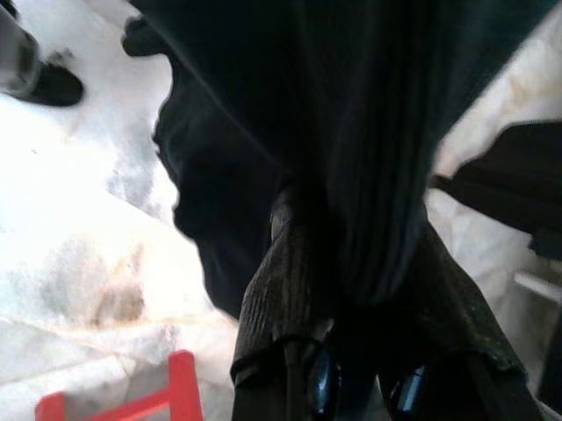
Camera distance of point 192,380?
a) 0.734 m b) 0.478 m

a)

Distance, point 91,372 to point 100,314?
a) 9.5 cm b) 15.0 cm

b)

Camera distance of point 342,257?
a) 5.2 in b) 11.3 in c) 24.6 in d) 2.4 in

d)

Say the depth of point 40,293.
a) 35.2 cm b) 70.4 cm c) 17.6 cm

b)

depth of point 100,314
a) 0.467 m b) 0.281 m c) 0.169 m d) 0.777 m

d)

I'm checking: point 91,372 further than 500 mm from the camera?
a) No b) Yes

b)

